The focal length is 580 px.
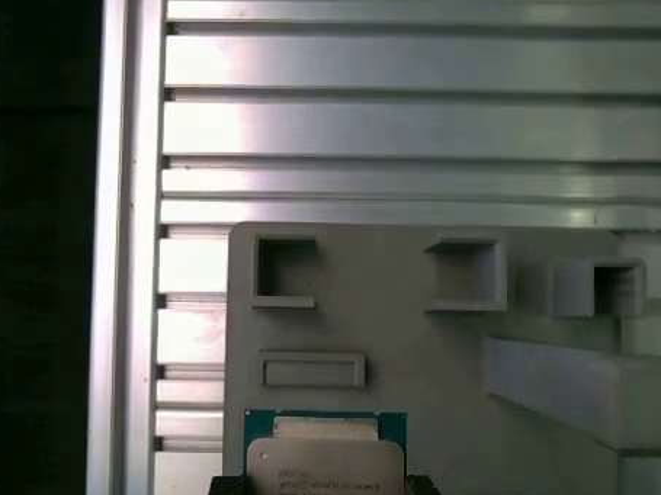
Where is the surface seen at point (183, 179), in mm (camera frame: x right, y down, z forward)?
(-85, -39, 329)

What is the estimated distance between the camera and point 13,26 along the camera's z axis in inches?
46.53

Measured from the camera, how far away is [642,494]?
0.325 metres

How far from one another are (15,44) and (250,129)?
1106 millimetres

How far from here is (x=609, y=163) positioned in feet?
1.127

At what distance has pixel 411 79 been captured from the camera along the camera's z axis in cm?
34.1

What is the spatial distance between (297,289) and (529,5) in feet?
0.706

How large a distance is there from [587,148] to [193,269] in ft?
0.773

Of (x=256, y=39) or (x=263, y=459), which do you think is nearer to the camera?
(x=263, y=459)

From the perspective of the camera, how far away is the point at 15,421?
109.1cm

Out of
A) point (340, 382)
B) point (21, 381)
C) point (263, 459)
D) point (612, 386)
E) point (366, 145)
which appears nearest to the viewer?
point (263, 459)

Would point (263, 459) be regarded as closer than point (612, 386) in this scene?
Yes

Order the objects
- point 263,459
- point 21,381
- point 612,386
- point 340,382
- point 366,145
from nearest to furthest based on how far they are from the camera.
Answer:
1. point 263,459
2. point 612,386
3. point 340,382
4. point 366,145
5. point 21,381

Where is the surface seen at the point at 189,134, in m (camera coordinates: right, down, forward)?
(-0.081, -0.065, 0.331)

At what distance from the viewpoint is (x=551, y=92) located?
1.133ft

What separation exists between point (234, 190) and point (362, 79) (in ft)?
0.322

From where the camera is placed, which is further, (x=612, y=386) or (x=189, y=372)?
(x=189, y=372)

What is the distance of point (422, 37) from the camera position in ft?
1.130

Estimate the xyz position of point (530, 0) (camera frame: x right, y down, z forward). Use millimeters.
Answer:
(117, -144, 350)

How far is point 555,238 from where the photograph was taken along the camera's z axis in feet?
1.083

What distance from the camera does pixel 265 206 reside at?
12.99 inches

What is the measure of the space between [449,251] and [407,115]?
0.083 meters

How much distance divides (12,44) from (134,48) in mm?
1056
